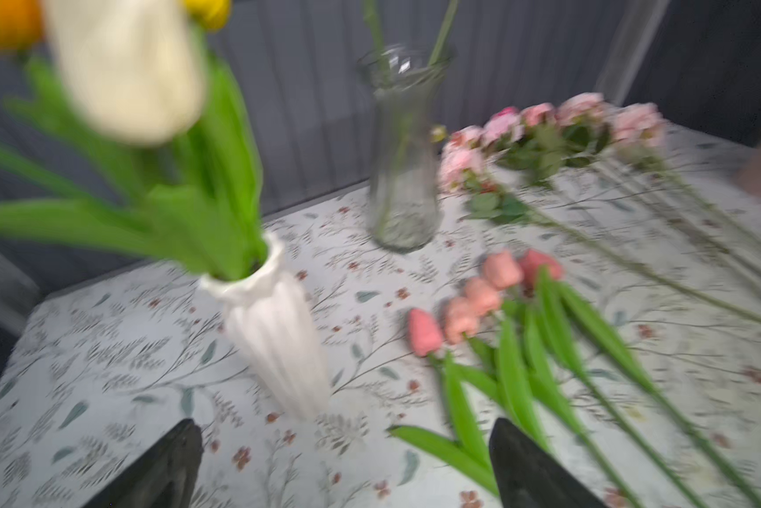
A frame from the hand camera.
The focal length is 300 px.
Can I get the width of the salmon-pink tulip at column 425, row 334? It measures about 0.033 metres.
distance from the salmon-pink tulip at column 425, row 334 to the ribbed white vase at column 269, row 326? approx 0.174 metres
